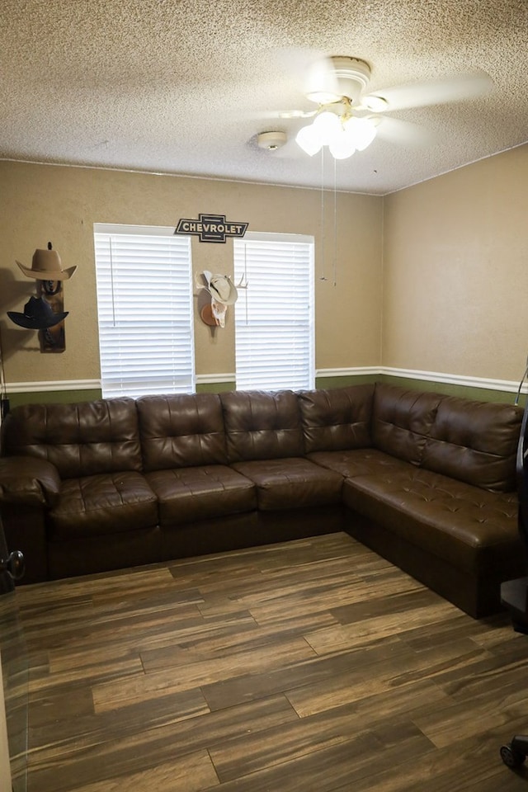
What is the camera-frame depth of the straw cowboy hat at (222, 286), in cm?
428.9
